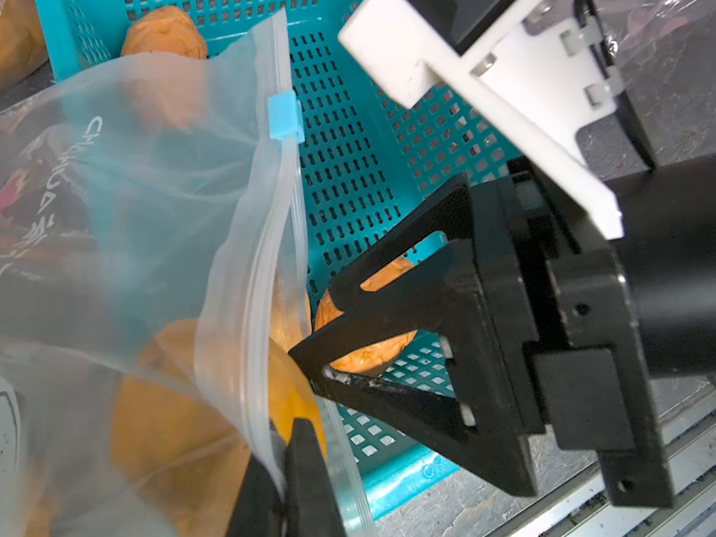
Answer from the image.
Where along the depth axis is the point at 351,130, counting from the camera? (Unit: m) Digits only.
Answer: 0.356
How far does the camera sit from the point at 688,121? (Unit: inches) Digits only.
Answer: 20.3
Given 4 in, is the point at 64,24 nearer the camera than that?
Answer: nope
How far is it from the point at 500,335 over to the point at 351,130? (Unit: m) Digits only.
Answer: 0.269
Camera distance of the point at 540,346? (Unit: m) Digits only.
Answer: 0.126
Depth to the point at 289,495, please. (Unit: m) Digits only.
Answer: 0.078
